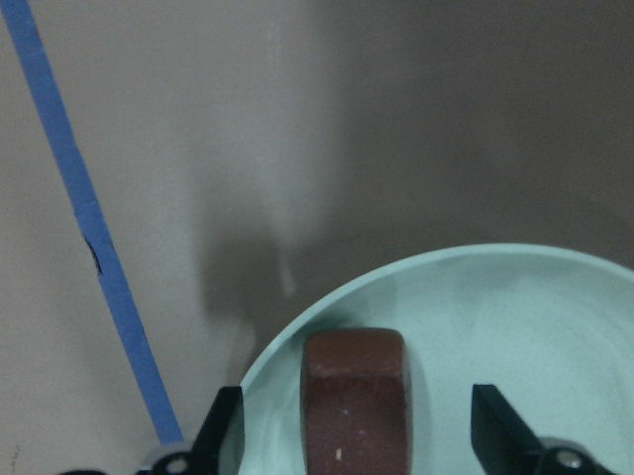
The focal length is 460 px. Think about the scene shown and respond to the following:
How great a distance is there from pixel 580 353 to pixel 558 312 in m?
0.022

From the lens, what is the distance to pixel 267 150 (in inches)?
6.53

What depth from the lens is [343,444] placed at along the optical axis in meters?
0.141

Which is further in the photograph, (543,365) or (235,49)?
(543,365)

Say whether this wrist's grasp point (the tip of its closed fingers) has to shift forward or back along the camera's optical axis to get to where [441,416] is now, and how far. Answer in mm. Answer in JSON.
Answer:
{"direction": "forward", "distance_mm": 24}

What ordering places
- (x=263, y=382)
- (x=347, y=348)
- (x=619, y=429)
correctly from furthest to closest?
1. (x=619, y=429)
2. (x=263, y=382)
3. (x=347, y=348)

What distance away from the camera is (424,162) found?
166mm

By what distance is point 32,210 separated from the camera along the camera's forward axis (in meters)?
0.171

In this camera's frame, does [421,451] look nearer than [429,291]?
No

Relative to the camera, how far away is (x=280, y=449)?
0.604 ft

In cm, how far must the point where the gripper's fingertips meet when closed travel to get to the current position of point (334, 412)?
2.4

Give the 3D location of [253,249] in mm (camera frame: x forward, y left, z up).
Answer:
(174, 26, -5)

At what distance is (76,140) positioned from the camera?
16.5cm

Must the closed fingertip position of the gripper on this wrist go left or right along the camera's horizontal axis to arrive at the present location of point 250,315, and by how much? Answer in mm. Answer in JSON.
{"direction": "left", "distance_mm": 40}

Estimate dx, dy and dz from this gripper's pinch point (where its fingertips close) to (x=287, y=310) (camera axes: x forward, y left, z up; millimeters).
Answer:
(18, 25, 30)

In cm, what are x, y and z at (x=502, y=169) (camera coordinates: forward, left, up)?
(16.6, -6.6, 2.4)

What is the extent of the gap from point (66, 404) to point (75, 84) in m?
0.127

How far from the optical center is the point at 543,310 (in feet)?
0.563

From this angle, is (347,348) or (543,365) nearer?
(347,348)

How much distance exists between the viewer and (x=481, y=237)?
0.172 m

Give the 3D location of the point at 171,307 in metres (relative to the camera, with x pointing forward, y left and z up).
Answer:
(0.179, 0.058, -0.028)

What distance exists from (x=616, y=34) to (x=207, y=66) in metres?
0.142

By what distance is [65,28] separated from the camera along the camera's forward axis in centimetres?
15.7

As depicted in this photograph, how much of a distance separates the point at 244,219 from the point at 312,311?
45 millimetres

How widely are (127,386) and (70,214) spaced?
0.073 m

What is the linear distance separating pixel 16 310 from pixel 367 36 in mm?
169

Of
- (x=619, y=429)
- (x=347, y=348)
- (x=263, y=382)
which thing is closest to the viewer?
(x=347, y=348)
